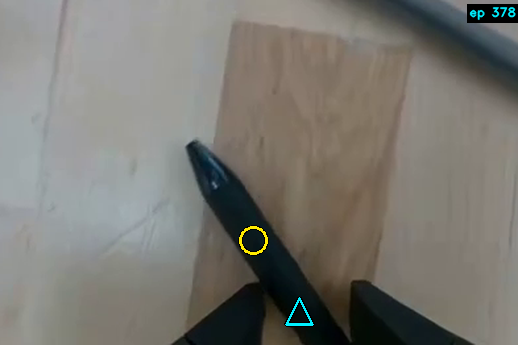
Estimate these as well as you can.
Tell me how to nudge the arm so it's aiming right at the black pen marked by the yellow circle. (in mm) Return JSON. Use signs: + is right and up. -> {"right_mm": -13, "up_mm": 23}
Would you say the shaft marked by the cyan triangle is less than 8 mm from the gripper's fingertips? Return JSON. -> {"result": false}
